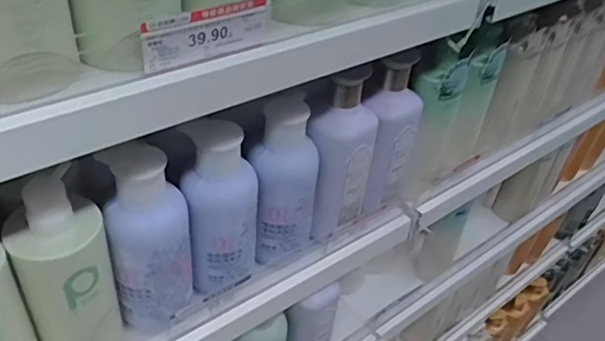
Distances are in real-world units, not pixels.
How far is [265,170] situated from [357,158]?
11.2 centimetres

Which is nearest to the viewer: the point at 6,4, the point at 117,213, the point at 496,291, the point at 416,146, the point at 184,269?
the point at 6,4

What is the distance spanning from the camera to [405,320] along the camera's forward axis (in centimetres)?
102.6

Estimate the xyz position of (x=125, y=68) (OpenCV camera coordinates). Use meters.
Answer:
(-0.122, -0.070, 0.385)

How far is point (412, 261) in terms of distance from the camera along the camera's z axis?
1.071 m

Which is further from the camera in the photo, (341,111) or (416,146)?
(416,146)

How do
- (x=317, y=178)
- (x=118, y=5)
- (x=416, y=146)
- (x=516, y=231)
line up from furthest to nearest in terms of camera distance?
(x=516, y=231), (x=416, y=146), (x=317, y=178), (x=118, y=5)

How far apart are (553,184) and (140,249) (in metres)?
1.047

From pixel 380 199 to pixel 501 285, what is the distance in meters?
0.862

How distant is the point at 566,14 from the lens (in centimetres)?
79.7

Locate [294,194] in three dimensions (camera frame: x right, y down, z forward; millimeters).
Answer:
(-9, 26, 601)

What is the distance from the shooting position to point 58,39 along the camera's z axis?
0.352m

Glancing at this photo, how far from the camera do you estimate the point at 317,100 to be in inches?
23.20

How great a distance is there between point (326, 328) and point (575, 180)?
840 mm

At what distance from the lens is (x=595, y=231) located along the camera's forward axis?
174.4cm

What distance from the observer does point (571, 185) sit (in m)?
1.354

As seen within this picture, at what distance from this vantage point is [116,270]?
1.744 ft

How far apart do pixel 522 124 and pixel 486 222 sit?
317 mm

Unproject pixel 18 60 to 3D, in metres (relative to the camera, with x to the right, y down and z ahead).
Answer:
(-0.168, -0.065, 0.330)

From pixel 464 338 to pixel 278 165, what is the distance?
962 millimetres

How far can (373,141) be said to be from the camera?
0.626 m

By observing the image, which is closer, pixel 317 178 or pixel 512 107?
pixel 317 178

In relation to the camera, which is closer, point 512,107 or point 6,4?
point 6,4
